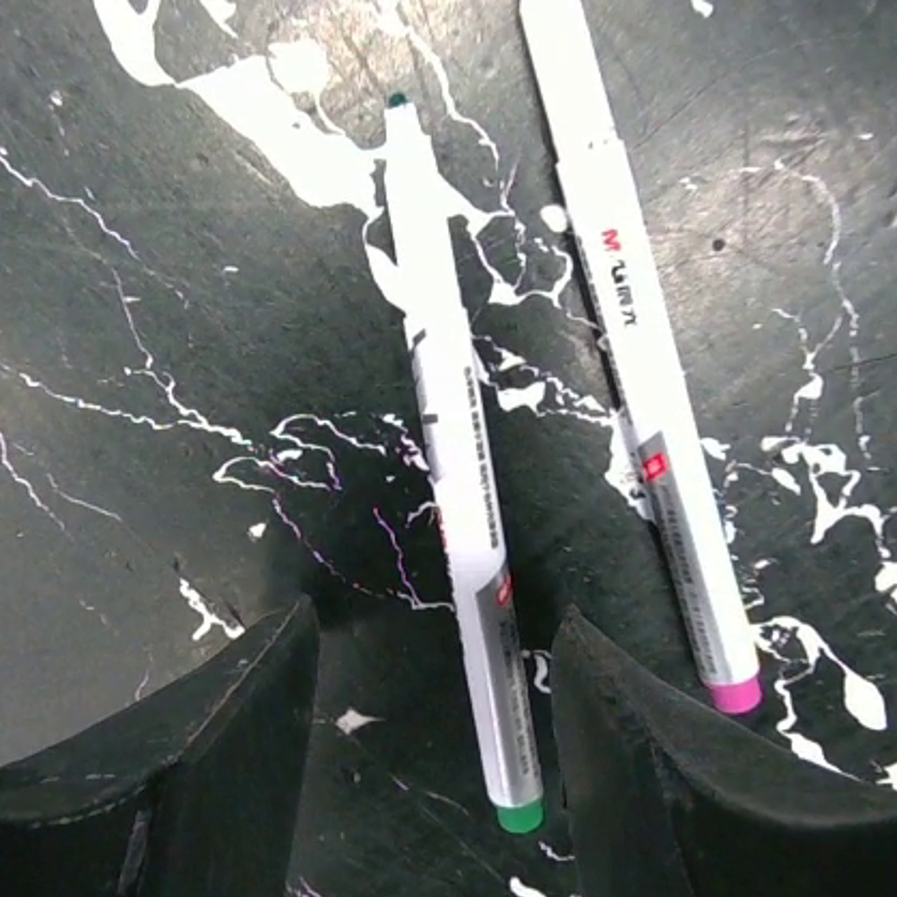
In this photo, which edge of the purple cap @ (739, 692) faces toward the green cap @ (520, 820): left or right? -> left
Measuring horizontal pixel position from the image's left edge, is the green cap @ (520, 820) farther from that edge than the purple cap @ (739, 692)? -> no
